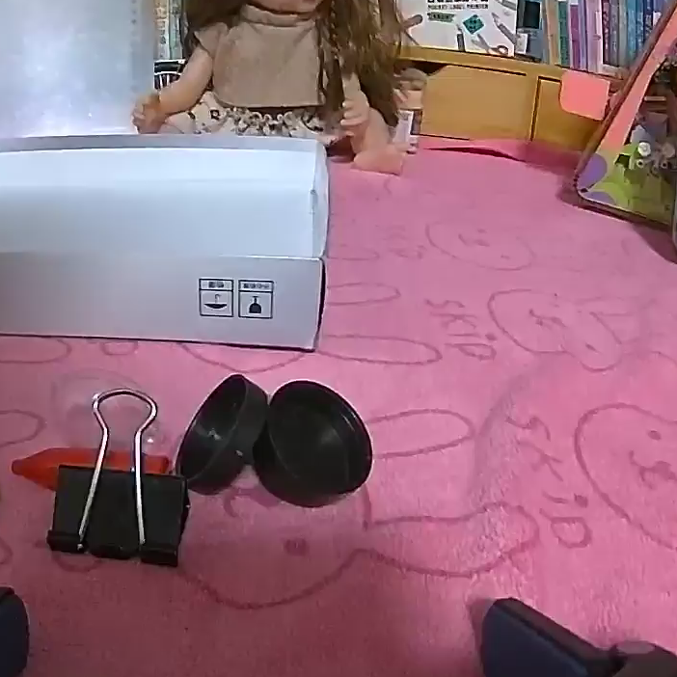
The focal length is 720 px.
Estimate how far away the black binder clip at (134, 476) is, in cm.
18.3
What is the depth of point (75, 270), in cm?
25.1
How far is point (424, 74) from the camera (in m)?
0.545
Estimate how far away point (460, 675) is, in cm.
14.9
